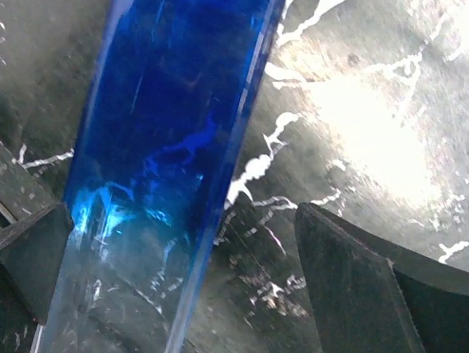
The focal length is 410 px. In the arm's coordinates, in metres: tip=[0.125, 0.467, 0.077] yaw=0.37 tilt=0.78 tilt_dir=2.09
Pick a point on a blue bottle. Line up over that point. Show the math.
Blue bottle: at (150, 238)
Spot straight below the gripper: (196, 186)
Gap right in the picture ≈ -0.025 m
Gap up in the picture ≈ -0.028 m
Picture right, in the arm's axes = (cos(yaw), sin(yaw)) = (cos(0.37), sin(0.37)) = (0.932, 0.362)
Picture up, in the arm's axes = (-sin(yaw), cos(yaw)) = (-0.362, 0.932)
Move = gap right × picture right + gap up × picture up = -0.025 × (0.932, 0.362) + (-0.028) × (-0.362, 0.932) = (-0.013, -0.035) m
Goal = tip + move = (0.125, 0.467) + (-0.013, -0.035) = (0.112, 0.432) m
Distance to move = √((-0.013)² + (-0.035)²) = 0.037 m
Lined up before the move (within 0.02 m)? 0.037 ≥ 0.02, so no
